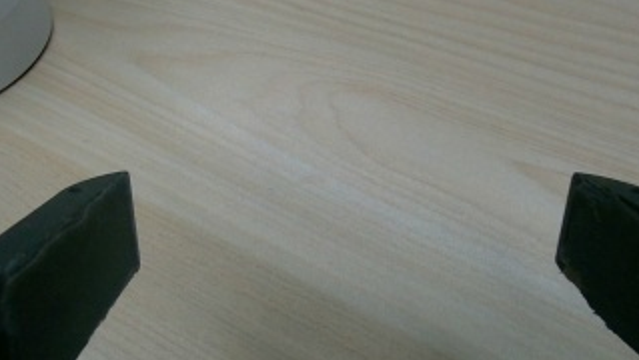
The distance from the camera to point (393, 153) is one hundred fifty-three millimetres.
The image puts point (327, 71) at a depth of one hundred seventy-six millimetres.
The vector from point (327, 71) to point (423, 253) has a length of eighty-four millimetres.
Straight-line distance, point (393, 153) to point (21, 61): one hundred fifty-five millimetres.
